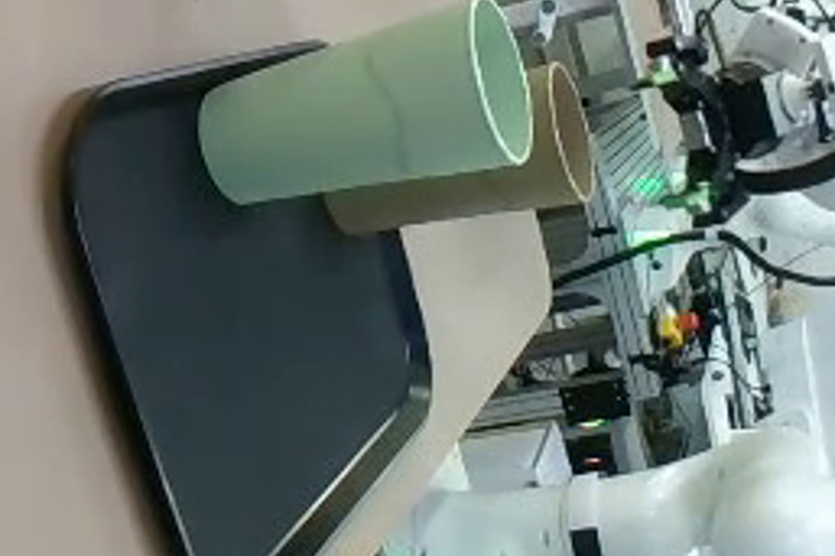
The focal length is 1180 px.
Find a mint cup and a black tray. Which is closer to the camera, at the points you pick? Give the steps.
Mint cup: pixel (423, 99), depth ≈ 54.9 cm
Black tray: pixel (255, 330), depth ≈ 61.9 cm
Depths: 54.9 < 61.9
Answer: mint cup
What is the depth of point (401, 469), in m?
0.761
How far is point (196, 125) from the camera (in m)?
0.605
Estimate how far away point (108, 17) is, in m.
0.549
